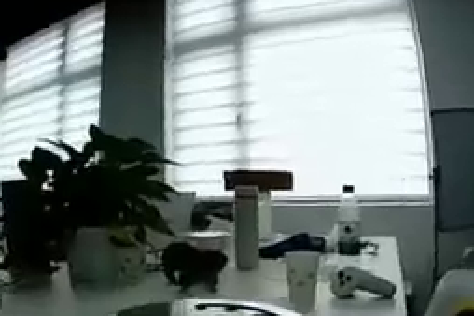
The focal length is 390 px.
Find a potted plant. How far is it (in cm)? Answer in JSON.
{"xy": [105, 187], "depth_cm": 86.0}
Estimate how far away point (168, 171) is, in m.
2.717
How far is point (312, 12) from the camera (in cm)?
218.7
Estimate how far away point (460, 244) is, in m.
1.567
